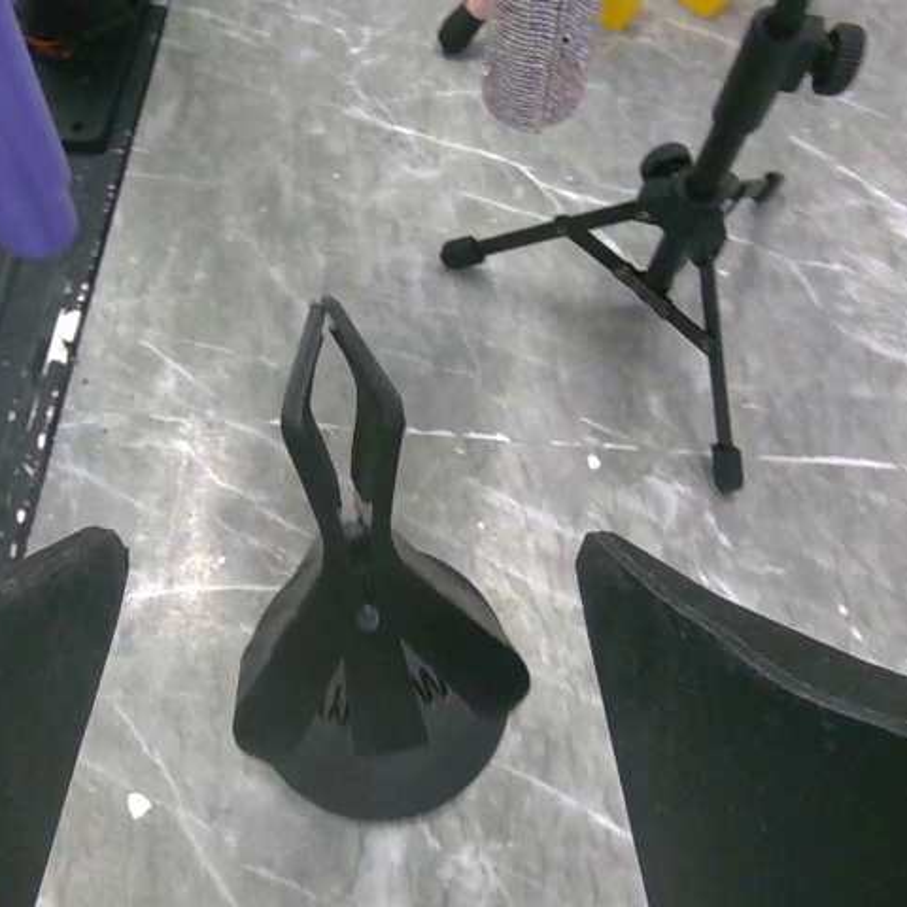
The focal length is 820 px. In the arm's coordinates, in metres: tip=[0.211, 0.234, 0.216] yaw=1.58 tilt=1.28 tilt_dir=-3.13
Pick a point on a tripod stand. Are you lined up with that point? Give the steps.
Tripod stand: at (692, 189)
Where the gripper would land if lowered vertically: (344, 552)
Error right in the image ≈ 0.130 m
Error up in the image ≈ 0.185 m
Image right, in the arm's axes = (cos(yaw), sin(yaw)) = (cos(1.58), sin(1.58)) = (-0.009, 1.000)
Image up, in the arm's axes = (-sin(yaw), cos(yaw)) = (-1.000, -0.009)
Move = error right · image right + error up · image up = 0.130 · (-0.009, 1.000) + 0.185 · (-1.000, -0.009) = (-0.186, 0.128) m
New position = tip + move = (0.211, 0.234) + (-0.186, 0.128) = (0.025, 0.362) m
Distance to move = √((-0.186)² + 0.128²) = 0.226 m
Lined up (within 0.02 m)? 0.226 ≥ 0.02, so no
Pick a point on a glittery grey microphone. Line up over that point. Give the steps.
Glittery grey microphone: at (518, 93)
Where the gripper would land if lowered vertically: (344, 552)
Error right in the image ≈ 0.056 m
Error up in the image ≈ 0.194 m
Image right, in the arm's axes = (cos(yaw), sin(yaw)) = (cos(1.58), sin(1.58)) = (-0.009, 1.000)
Image up, in the arm's axes = (-sin(yaw), cos(yaw)) = (-1.000, -0.009)
Move = error right · image right + error up · image up = 0.056 · (-0.009, 1.000) + 0.194 · (-1.000, -0.009) = (-0.195, 0.054) m
New position = tip + move = (0.211, 0.234) + (-0.195, 0.054) = (0.016, 0.288) m
Distance to move = √((-0.195)² + 0.054²) = 0.202 m
Lined up to begin with (within 0.02 m)? 0.202 ≥ 0.02, so no
